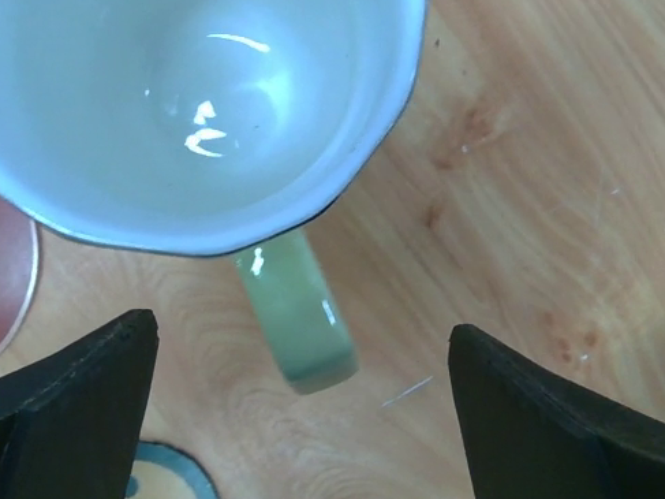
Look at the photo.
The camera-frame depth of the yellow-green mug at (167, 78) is 18.7cm.
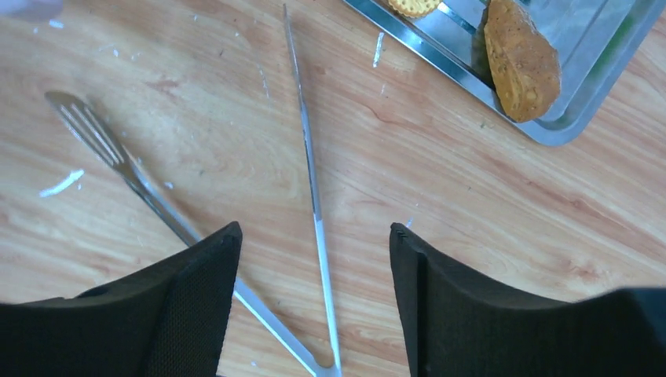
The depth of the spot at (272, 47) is 24.5cm.
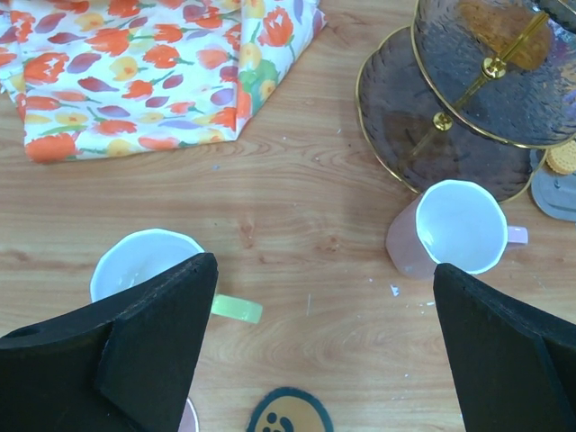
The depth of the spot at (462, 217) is 34.9cm.
